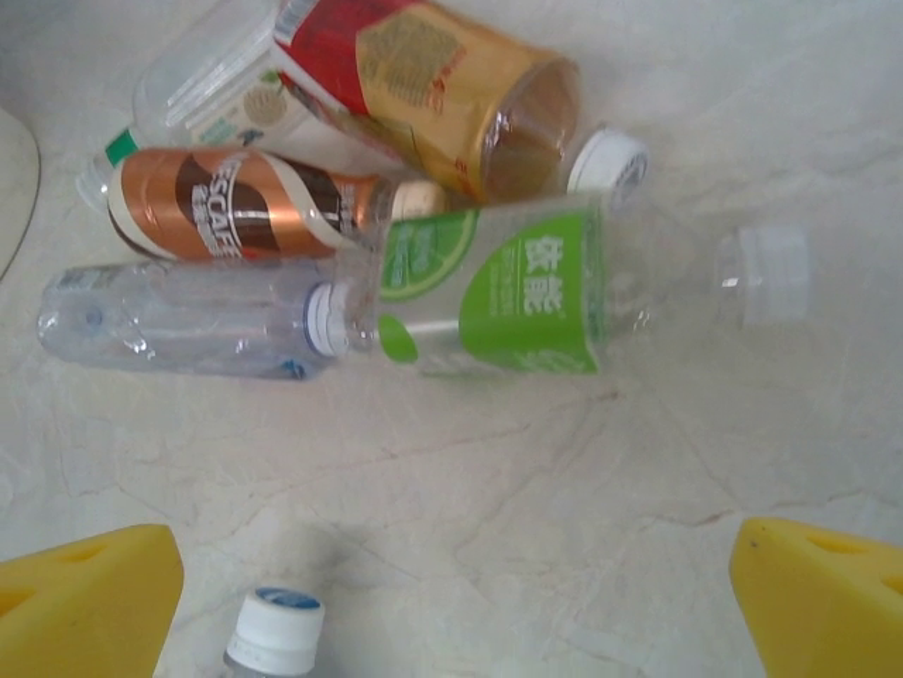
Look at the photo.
Of the brown-label bottle seen at x=254, y=206 or the red-and-gold bottle seen at x=422, y=78, which one would someone be wrong to call the one on the right in this photo?
the brown-label bottle
Copying the photo's arrangement of the red-and-gold bottle seen at x=422, y=78 and the brown-label bottle seen at x=254, y=206 onto a shelf, which side would the red-and-gold bottle seen at x=422, y=78 occupy, left or right?
right
With y measured upward from the image's bottom edge, which of the green-label bottle seen at x=508, y=288 or the pale-label bottle seen at x=212, y=71 comes first when sorting by y ascending?
the green-label bottle
Imagine walking toward the camera from a point far beyond both objects along its line of sight. Which would you reach second, the pale-label bottle seen at x=212, y=71 or the green-label bottle seen at x=508, y=288?
the green-label bottle
To make space for a caption beside the pale-label bottle seen at x=212, y=71, away from the green-label bottle seen at x=508, y=288, should the image be padded on the left or right edge?
left
Flicking between left and right images of a stereo camera here, which would appear to jump less: the green-label bottle seen at x=508, y=288 or the pale-label bottle seen at x=212, y=71?
the pale-label bottle
